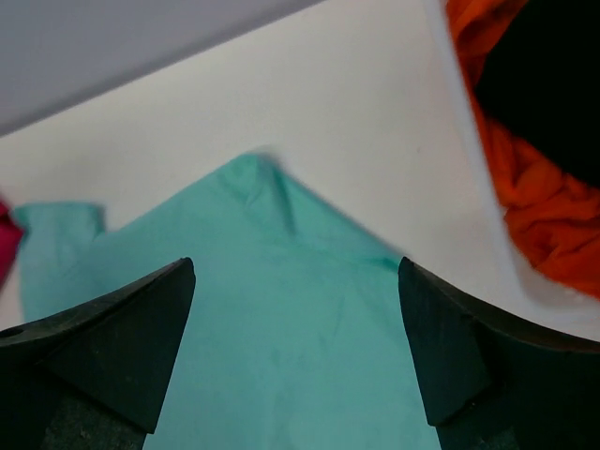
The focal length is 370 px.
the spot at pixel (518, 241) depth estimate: 13 inches
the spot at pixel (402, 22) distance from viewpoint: 16 inches
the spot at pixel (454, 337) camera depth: 4 inches
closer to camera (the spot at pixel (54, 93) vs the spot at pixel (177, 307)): The spot at pixel (177, 307)
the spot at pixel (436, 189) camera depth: 16 inches
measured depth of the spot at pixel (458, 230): 16 inches
